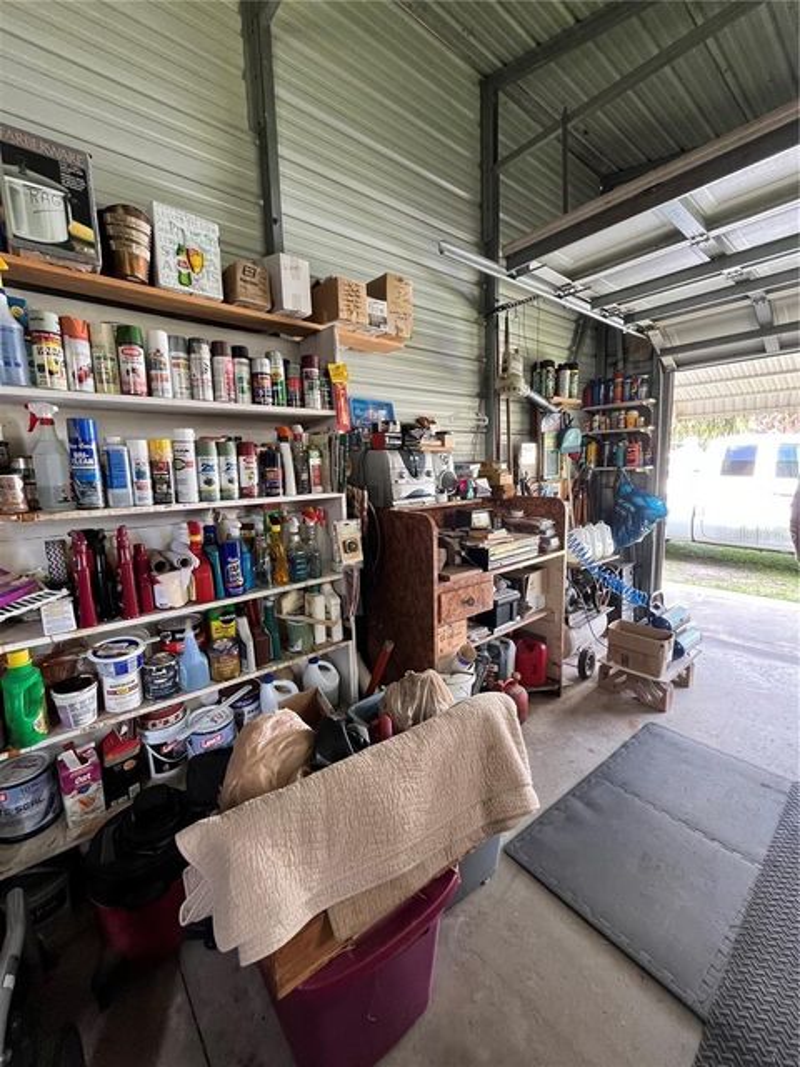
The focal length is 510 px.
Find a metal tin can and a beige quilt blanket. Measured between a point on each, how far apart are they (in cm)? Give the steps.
Metal tin can: at (85, 462), depth ≈ 125.2 cm
Beige quilt blanket: at (357, 831), depth ≈ 96.7 cm
Offset across the image ≈ 100.8 cm
Depth offset = 125.2 - 96.7 = 28.5 cm
Distance = sqrt(offset across the image^2 + depth offset^2) = sqrt(100.8^2 + 28.5^2) = 104.8 cm
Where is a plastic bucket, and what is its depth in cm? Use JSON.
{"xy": [120, 671], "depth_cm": 135.8}
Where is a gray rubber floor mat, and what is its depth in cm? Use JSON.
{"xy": [659, 854], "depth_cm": 156.1}
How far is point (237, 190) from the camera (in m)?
1.699
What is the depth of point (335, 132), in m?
1.916
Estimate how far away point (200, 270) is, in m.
1.399
